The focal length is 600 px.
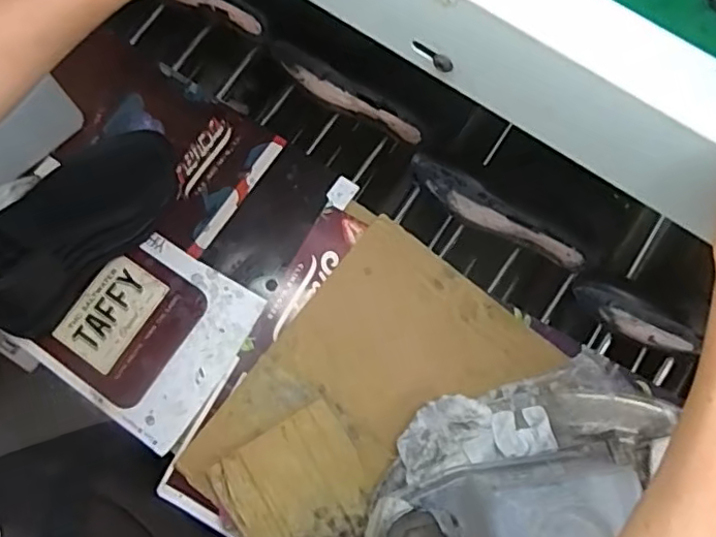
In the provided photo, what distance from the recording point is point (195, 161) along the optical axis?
63.1cm

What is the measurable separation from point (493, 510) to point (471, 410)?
12.1cm

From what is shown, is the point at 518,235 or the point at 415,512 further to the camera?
the point at 518,235

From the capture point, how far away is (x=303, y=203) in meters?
0.620

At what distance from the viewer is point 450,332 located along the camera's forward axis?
1.950 feet

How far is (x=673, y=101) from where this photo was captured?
0.293 metres

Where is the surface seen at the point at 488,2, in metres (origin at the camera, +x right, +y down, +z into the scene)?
(0.065, -0.133, 0.304)

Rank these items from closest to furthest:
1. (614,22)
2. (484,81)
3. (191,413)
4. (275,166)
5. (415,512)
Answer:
(614,22), (484,81), (415,512), (191,413), (275,166)

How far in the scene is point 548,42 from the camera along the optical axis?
300 millimetres

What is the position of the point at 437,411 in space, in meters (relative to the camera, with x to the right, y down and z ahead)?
(0.072, 0.131, 0.552)

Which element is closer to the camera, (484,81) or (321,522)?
(484,81)

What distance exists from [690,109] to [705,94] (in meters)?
0.011

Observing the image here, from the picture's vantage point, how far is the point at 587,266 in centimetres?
63.3

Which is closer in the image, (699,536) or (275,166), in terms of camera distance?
(699,536)

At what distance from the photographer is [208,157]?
2.064 ft

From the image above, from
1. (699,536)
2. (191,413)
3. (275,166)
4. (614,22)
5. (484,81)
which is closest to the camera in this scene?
(699,536)

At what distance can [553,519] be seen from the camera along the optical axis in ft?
1.429

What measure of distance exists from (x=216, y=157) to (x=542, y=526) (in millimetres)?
457

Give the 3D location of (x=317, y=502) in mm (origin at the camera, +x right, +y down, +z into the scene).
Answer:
(-37, 215, 547)

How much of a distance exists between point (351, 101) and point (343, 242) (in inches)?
6.23

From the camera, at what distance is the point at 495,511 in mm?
439

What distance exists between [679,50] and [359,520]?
0.446 meters

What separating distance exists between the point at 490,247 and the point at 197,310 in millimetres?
449
